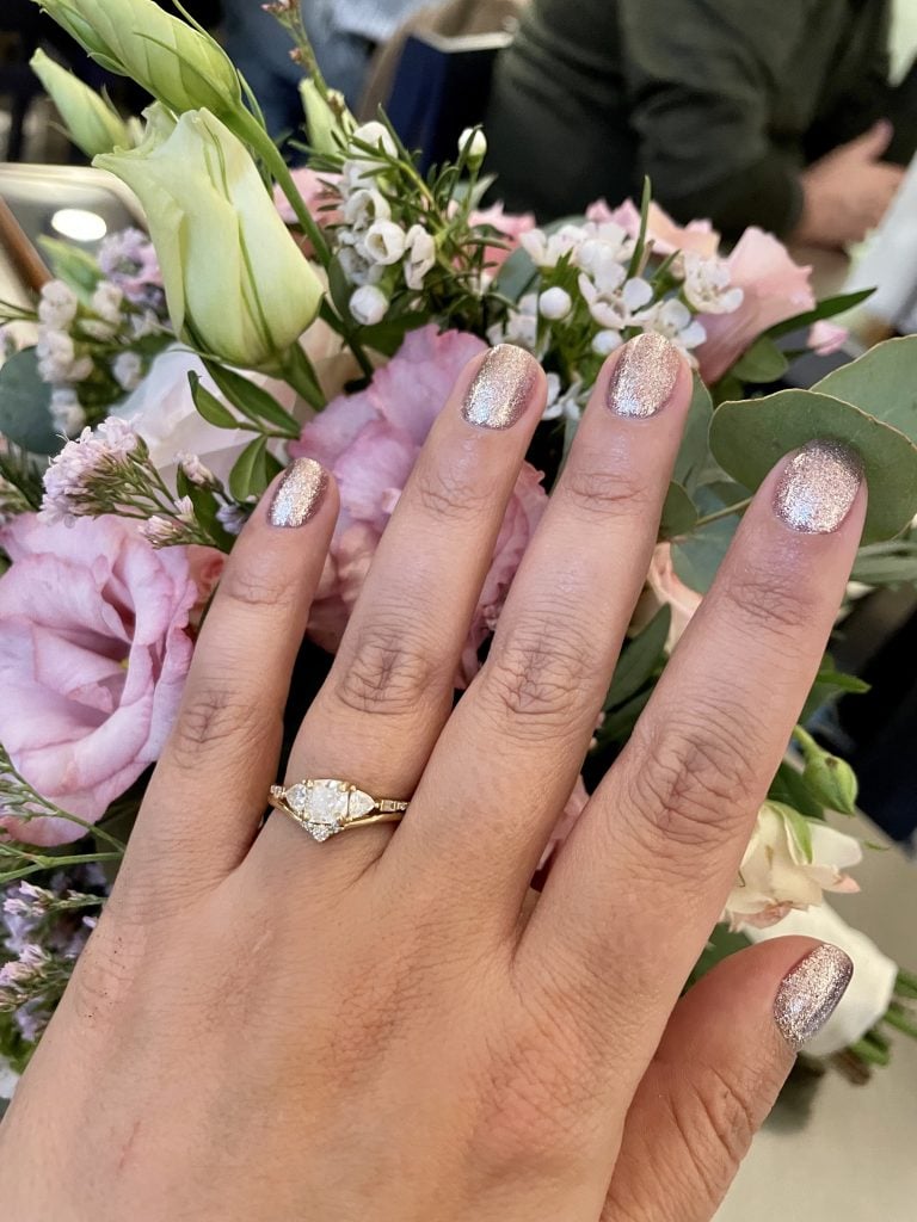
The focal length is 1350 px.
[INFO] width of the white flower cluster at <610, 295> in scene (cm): 4.4
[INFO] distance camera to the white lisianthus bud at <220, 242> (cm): 20.2
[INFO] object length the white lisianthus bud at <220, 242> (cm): 4.0
